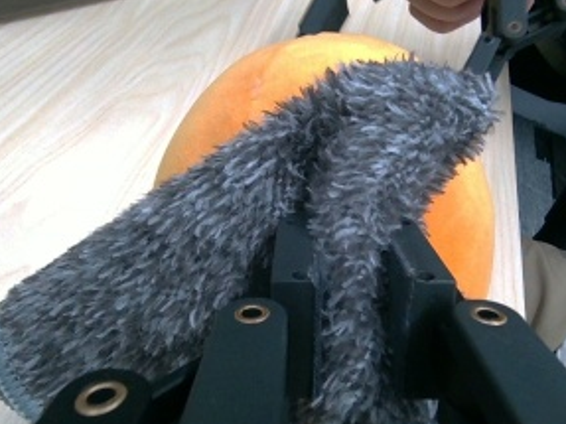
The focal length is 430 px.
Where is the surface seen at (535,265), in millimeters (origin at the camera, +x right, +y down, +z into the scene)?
(216, 45, 353)

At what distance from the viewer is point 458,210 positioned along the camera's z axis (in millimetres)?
127

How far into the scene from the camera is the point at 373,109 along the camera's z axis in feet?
0.304

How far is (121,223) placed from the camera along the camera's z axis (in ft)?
0.302

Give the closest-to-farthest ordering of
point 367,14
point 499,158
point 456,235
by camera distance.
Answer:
point 456,235
point 499,158
point 367,14

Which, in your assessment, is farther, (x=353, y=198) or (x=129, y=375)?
(x=353, y=198)

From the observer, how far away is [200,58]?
0.988ft

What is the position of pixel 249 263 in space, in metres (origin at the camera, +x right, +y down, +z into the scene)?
(-0.007, 0.011, 0.094)

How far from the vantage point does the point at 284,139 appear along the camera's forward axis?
0.310 feet

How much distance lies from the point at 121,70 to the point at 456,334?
0.896ft

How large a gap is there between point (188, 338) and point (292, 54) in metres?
0.096

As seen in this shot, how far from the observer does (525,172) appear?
1304mm

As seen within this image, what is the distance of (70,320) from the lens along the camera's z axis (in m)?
0.087

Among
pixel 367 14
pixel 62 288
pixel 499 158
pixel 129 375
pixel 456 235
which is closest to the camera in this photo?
pixel 129 375

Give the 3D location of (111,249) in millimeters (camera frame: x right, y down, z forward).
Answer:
(-35, 8, 90)

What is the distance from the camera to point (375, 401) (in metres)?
0.075

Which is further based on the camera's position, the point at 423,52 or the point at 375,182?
the point at 423,52

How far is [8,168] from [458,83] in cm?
21.9

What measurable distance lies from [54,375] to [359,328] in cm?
6.0

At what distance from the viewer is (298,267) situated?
7.9 cm

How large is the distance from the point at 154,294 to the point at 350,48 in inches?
3.96

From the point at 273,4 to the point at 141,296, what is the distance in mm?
332

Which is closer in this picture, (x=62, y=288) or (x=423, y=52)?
(x=62, y=288)
